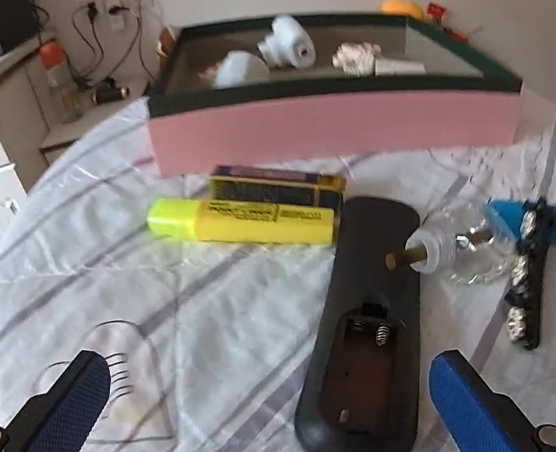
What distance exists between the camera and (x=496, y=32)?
1.287 metres

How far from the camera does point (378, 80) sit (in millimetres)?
234

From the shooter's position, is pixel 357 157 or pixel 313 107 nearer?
pixel 313 107

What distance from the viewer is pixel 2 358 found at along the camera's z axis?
0.489 ft

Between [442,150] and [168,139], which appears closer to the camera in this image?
[168,139]

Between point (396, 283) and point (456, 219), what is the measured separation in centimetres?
5.4

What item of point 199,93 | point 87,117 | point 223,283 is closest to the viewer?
point 223,283

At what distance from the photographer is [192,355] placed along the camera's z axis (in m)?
0.152

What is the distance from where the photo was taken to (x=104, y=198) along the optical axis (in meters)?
0.240

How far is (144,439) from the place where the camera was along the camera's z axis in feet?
0.405

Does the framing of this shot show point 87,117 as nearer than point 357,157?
No

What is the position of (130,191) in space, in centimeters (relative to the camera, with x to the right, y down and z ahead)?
(-9.9, -2.4, 24.6)

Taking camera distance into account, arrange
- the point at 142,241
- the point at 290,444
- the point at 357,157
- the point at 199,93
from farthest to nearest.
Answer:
1. the point at 357,157
2. the point at 199,93
3. the point at 142,241
4. the point at 290,444

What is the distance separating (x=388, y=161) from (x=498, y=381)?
166 millimetres

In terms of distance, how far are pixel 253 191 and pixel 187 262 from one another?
56 millimetres

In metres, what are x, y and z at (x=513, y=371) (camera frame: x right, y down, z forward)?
(0.100, 0.060, 0.133)

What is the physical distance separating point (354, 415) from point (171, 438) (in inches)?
2.65

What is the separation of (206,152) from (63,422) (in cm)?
20.2

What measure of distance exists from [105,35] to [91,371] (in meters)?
1.348

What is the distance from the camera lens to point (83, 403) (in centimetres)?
8.4

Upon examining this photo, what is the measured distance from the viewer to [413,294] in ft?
0.529

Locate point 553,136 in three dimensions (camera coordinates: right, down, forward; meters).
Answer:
(0.251, -0.084, 0.281)

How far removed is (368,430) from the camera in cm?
11.2
